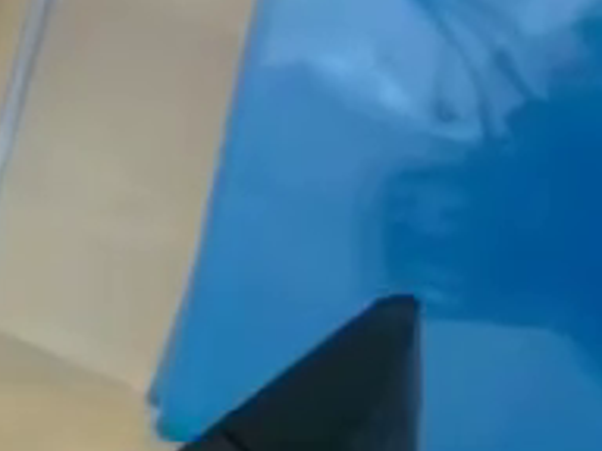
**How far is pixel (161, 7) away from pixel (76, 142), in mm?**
~41 millimetres

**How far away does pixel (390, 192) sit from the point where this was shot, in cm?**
~21.2 centimetres

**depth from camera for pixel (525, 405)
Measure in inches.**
~8.1 inches

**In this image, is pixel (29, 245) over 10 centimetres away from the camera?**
Yes

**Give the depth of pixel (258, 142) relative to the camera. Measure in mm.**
~222 millimetres

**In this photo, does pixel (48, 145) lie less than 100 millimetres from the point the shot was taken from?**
No

